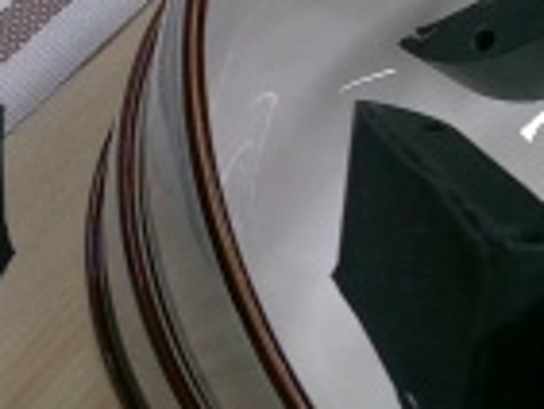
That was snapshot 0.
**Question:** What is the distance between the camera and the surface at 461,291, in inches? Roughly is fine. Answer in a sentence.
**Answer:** The distance from the camera to the surface at 461,291 is 3 in.

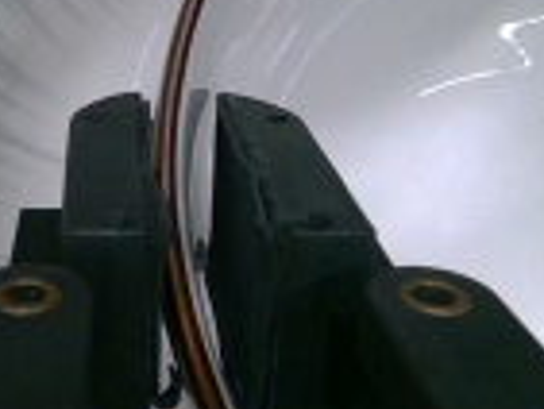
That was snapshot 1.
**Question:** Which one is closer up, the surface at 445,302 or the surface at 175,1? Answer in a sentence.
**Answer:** Of the surface at 445,302 and the surface at 175,1, the shallower in depth is the surface at 445,302.

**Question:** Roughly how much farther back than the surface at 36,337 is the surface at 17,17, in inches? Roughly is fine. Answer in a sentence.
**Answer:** In this image, the surface at 17,17 is behind the surface at 36,337 by roughly 3 in.

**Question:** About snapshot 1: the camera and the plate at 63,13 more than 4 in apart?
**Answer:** yes

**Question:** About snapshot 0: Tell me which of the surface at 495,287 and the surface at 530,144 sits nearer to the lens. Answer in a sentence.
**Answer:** In the depth comparison of the surface at 495,287 and the surface at 530,144, the closer one is the surface at 495,287.

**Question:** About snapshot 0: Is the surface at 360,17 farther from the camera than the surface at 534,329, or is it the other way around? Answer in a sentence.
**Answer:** Between the surface at 534,329 and the surface at 360,17, the one that lies farther from the camera is the surface at 360,17.

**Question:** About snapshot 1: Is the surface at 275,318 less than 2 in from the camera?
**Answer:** no

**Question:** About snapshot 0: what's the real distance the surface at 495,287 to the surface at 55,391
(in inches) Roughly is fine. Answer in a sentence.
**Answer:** The real-world distance between the surface at 495,287 and the surface at 55,391 is approximately 5 in.

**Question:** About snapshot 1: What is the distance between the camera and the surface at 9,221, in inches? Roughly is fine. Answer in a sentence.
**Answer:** The z-distance from the camera to the surface at 9,221 is 5 in.

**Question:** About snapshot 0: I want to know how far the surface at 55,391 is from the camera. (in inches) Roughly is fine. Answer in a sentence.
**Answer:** Seen from the camera, the surface at 55,391 lies at a depth of 7 in.

